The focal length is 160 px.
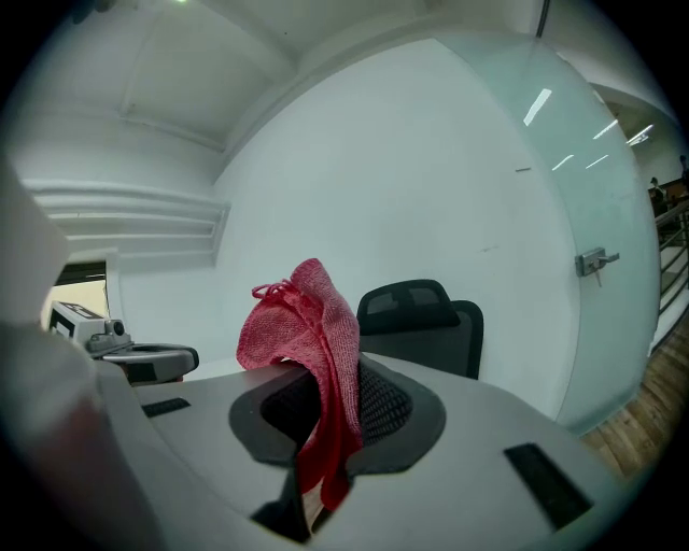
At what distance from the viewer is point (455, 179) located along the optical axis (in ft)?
1.72

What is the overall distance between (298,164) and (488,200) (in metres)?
1.00

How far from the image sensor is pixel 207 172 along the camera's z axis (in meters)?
1.34

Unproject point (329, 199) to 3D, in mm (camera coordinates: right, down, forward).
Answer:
(-75, -376, 786)

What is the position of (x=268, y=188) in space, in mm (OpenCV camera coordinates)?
(-522, -580, 984)

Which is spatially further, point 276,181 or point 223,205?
point 223,205

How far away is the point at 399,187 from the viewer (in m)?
0.63

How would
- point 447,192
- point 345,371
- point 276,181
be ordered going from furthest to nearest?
1. point 276,181
2. point 447,192
3. point 345,371

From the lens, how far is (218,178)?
1.38 m

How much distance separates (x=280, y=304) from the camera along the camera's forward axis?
0.10 meters

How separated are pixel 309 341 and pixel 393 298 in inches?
20.33

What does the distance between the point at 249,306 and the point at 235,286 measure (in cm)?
24.2

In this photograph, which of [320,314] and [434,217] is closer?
[320,314]

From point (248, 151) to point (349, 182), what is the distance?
1.14m

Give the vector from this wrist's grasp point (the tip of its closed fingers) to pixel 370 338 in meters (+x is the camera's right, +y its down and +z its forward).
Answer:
(0.116, 0.218, 0.535)

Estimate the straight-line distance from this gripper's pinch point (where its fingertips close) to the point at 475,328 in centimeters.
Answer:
57.6

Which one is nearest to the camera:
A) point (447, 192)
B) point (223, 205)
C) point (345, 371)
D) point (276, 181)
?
point (345, 371)

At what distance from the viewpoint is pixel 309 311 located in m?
0.10

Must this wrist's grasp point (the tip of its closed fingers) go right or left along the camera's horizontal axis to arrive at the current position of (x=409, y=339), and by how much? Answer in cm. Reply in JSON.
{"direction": "right", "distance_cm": 25.0}

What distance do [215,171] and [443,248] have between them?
233.5cm

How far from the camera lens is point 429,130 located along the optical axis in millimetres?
539

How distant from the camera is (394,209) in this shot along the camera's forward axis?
65.3cm

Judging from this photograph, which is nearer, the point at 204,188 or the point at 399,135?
the point at 399,135

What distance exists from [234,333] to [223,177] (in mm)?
1596

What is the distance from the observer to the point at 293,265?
0.92 m

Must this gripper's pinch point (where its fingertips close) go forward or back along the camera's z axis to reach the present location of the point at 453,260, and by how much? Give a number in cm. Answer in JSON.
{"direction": "forward", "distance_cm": 45.6}

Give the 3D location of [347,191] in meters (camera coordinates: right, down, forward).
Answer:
(0.012, -0.401, 0.742)
